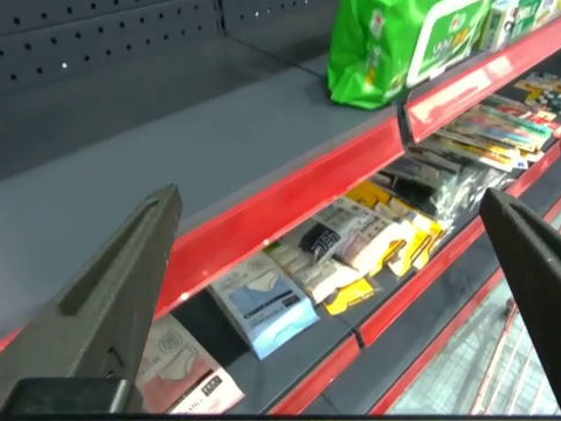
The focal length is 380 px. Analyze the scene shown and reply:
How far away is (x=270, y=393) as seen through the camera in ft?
1.94

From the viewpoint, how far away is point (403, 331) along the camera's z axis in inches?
41.07

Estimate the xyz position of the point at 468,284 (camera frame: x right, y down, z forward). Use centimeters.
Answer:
(58.1, 23.1, 115.4)

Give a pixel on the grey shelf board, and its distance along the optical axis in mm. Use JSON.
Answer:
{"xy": [165, 164], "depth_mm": 320}

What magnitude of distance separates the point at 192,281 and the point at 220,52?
0.34 m

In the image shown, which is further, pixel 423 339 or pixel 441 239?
pixel 423 339

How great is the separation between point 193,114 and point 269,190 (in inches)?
5.43

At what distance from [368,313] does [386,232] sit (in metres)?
0.16

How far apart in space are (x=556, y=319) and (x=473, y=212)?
0.82 m

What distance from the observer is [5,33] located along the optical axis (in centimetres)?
41.6

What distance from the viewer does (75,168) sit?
32.8 cm

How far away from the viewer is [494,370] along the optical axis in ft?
3.50

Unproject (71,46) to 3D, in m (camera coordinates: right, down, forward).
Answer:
(-0.238, -0.187, 0.454)

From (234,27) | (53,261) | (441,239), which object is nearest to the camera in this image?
(53,261)

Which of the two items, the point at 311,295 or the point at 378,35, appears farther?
the point at 311,295

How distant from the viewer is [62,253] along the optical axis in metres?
0.26

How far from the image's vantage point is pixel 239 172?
0.995 feet

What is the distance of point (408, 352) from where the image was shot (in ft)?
3.30
